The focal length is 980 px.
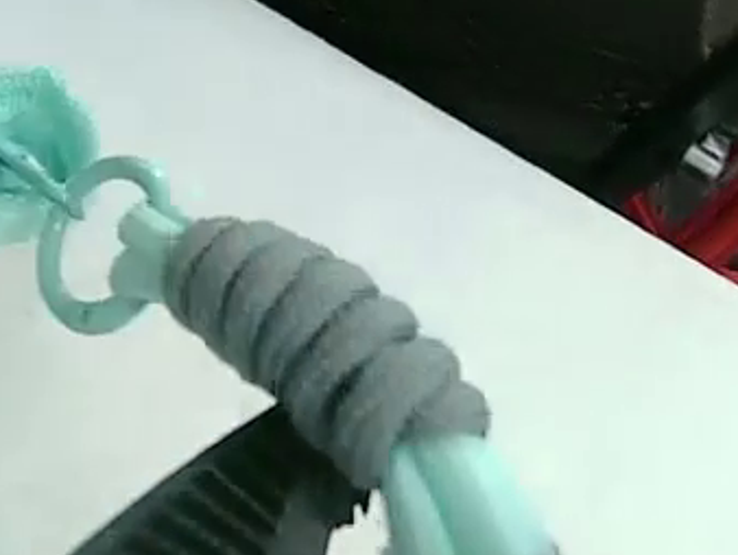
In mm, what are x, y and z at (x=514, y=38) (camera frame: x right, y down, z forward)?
(103, -171, 691)

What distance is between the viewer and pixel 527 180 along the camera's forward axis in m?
0.48

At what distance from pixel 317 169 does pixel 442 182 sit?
0.199 feet

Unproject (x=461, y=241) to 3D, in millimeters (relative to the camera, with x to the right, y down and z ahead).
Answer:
(42, -16, 445)

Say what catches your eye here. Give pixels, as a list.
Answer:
- grey-knotted teal cord (352,350)

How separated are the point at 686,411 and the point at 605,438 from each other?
0.158 ft

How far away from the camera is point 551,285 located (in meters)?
0.45

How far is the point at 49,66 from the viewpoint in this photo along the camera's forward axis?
421mm

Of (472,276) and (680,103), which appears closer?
(472,276)

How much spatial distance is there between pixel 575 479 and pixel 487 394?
0.05m

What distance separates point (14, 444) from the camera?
0.34 meters

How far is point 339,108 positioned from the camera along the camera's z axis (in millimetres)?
461

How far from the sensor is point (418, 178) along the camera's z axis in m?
0.46

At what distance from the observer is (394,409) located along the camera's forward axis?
113 millimetres

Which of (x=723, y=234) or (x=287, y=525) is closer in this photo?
(x=287, y=525)

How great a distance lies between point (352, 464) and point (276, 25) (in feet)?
1.28

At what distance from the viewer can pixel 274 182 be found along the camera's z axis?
42.8cm

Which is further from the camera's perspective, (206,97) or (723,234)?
(723,234)
